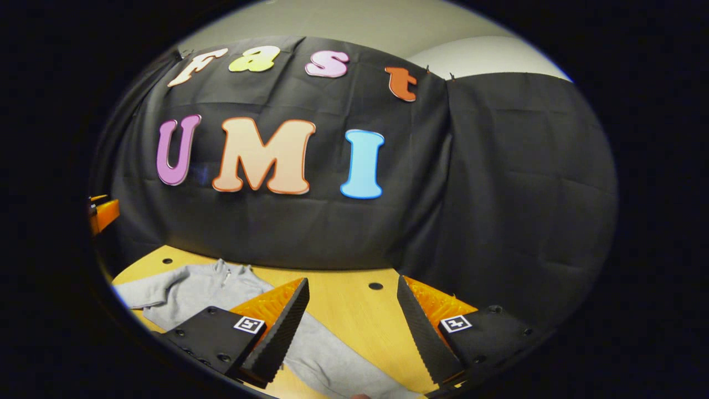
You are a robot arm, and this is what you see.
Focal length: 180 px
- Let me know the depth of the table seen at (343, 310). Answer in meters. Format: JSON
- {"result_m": 0.444}
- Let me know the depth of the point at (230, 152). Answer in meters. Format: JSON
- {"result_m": 0.521}
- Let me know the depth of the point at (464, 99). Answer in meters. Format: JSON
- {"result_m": 0.682}
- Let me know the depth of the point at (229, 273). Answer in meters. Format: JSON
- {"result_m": 0.485}
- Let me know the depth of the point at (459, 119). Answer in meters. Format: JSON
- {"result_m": 0.732}
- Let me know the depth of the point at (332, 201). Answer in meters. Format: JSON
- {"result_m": 0.671}
